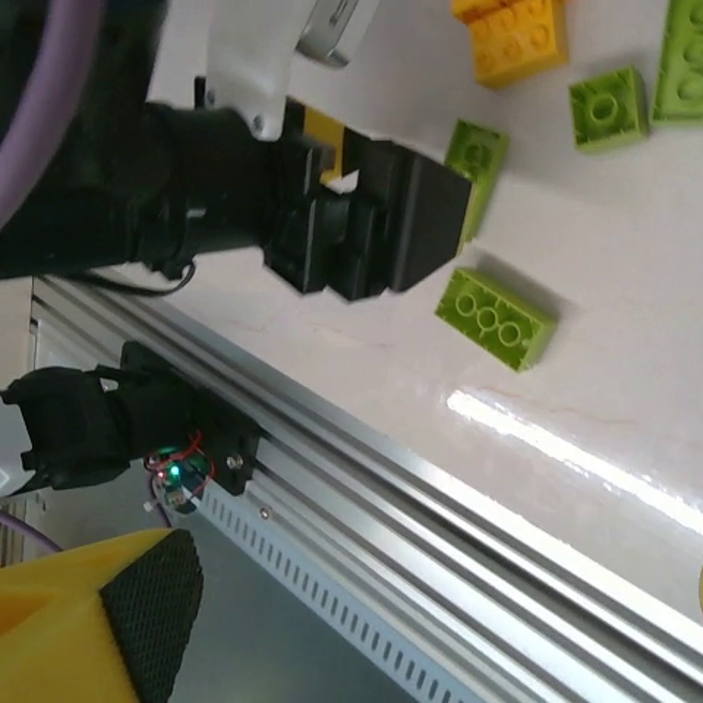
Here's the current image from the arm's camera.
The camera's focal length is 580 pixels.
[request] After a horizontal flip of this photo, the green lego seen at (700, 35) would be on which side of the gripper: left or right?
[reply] left
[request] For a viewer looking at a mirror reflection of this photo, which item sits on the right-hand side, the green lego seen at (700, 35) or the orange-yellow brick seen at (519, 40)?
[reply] the orange-yellow brick
